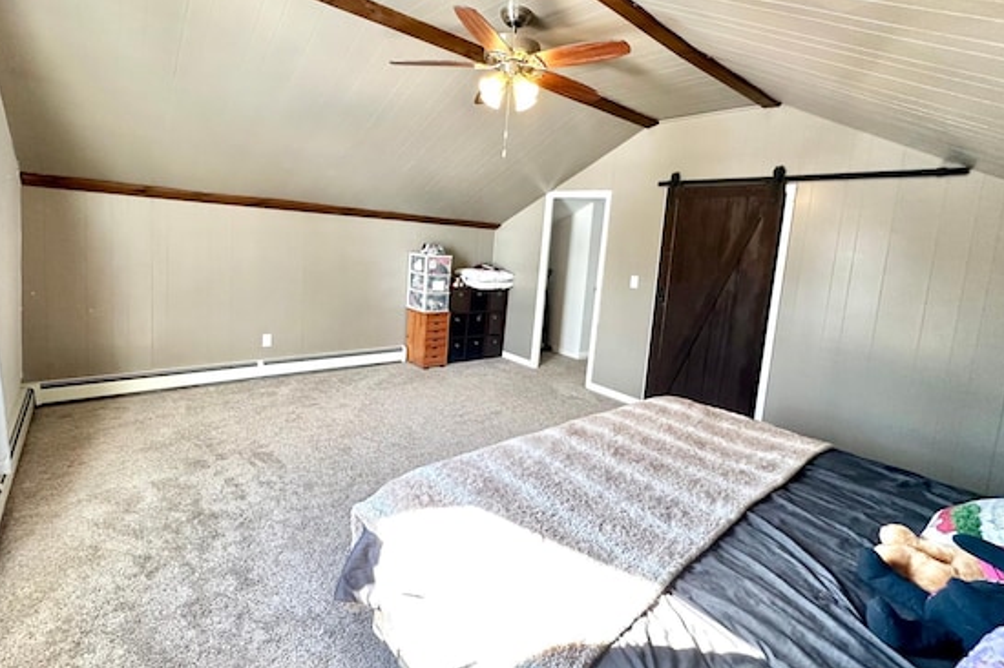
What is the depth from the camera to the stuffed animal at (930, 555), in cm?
131.3
